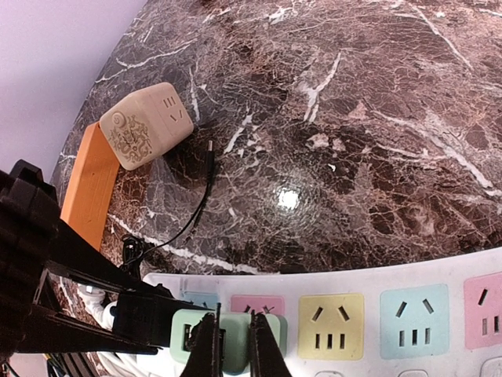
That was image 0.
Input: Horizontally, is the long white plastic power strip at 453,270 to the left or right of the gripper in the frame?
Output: right
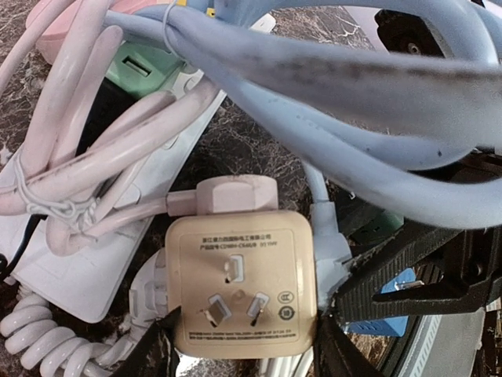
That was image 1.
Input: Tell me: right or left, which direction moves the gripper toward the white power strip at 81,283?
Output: left
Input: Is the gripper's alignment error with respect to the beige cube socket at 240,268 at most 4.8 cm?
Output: yes
